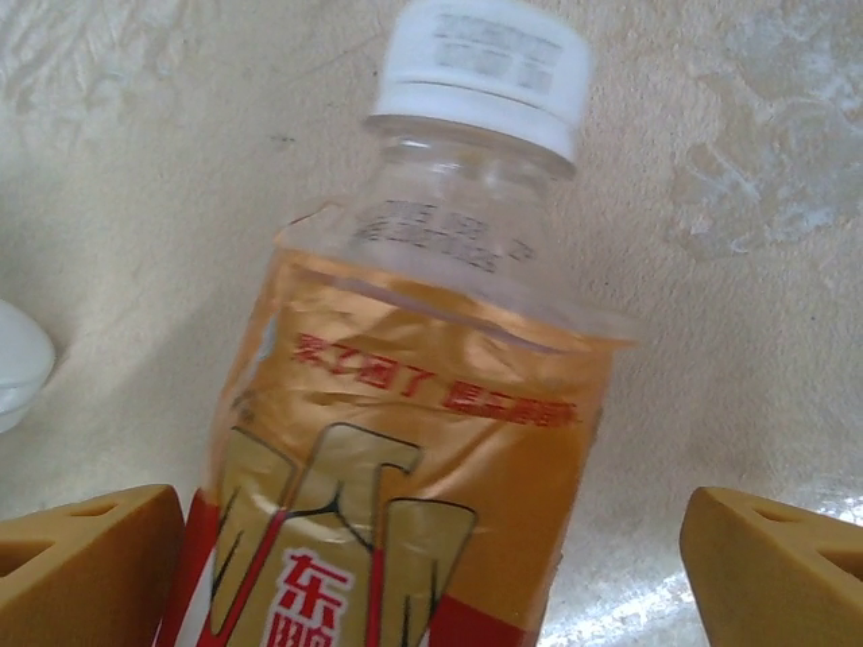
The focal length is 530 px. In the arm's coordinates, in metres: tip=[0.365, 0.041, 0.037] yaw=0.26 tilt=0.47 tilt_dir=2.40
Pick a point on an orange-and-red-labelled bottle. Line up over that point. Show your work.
Orange-and-red-labelled bottle: at (405, 445)
Where the gripper would land: (432, 511)
Error right in the picture: about 0.006 m, ignoring height (the point only appears left of the landing spot because of the viewpoint)
Error up in the picture: about 0.022 m
Picture right, in the arm's axes = (cos(yaw), sin(yaw)) = (cos(0.26), sin(0.26)) = (0.966, 0.257)
Picture up, in the arm's axes = (-sin(yaw), cos(yaw)) = (-0.257, 0.966)
Move = error right * picture right + error up * picture up = 0.006 * (0.966, 0.257) + 0.022 * (-0.257, 0.966) = (0.000, 0.023) m
Target = tip + move = (0.365, 0.041) + (0.000, 0.023) = (0.365, 0.064) m
Distance to move = sqrt(0.000^2 + 0.023^2) = 0.023 m
Lined up already (within 0.02 m)? 0.023 >= 0.02, so no
